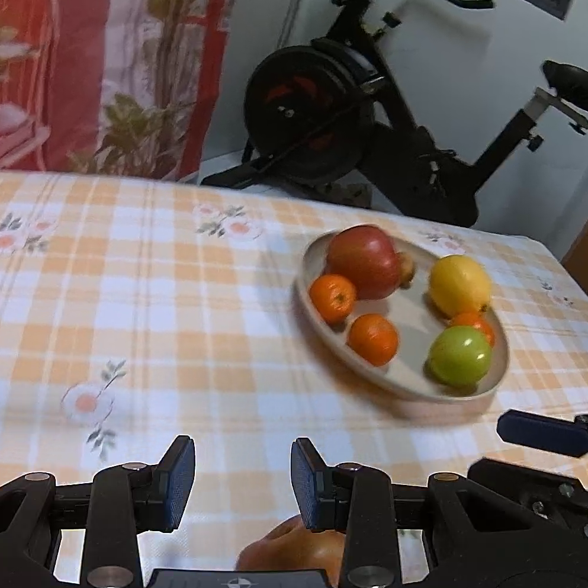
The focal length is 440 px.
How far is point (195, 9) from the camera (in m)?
0.683
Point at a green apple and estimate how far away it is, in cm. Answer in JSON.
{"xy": [461, 354], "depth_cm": 29.3}
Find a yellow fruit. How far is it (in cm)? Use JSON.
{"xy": [461, 287], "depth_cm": 34.2}
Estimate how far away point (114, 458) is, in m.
0.232
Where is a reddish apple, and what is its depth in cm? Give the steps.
Location: (362, 252)
Endpoints: (337, 234), (397, 288)
Span in pixels = √((397 − 337)² + (288 − 234)²) = 81 px
Actual span ≈ 6.3 cm
Distance from the camera = focal length × actual span / span in pixels = 440 × 6.3 / 81 = 34.2 cm
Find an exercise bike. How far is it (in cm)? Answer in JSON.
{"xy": [313, 127], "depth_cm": 127.0}
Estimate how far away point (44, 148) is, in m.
0.601
